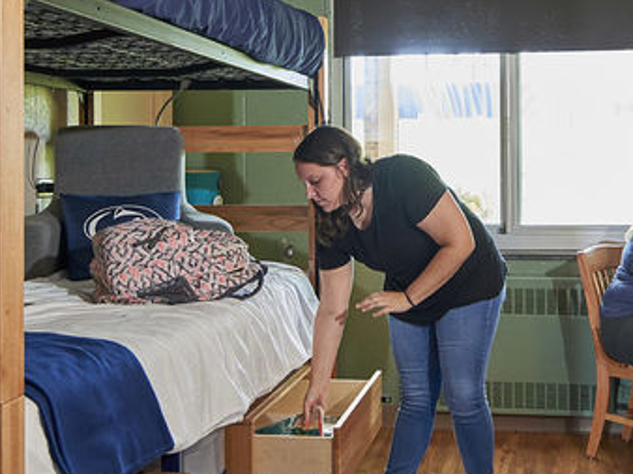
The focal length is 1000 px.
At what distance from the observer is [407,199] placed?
2778 mm

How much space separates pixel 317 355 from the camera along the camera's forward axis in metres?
2.83

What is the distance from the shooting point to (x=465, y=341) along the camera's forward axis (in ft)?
9.52

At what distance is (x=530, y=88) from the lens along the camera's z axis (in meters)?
4.70

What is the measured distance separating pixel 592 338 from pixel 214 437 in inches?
82.3

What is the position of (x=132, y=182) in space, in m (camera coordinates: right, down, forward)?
(-0.65, -0.19, 3.66)

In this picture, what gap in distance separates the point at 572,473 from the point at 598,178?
60.5 inches

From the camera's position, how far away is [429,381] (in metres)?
3.00

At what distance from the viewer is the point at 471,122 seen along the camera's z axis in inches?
187

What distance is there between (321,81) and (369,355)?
4.45ft

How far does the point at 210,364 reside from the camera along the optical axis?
8.37ft

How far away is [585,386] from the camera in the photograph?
4502 mm

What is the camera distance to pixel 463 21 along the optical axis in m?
4.65

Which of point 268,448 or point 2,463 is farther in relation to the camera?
point 268,448

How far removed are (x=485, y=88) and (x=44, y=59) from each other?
2099 millimetres

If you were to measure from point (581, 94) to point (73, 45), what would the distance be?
2.54 meters

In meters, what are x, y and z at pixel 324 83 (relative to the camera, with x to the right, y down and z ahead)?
(0.04, -0.64, 4.28)

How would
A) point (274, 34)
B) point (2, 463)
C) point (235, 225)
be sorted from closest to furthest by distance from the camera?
1. point (2, 463)
2. point (274, 34)
3. point (235, 225)

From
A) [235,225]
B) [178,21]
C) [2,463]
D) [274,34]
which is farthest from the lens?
[235,225]

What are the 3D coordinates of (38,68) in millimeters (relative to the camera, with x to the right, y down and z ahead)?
(-1005, -610, 3821)

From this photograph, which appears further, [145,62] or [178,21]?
[145,62]

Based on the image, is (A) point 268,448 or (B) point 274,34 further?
(B) point 274,34

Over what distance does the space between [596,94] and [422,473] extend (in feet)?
6.66
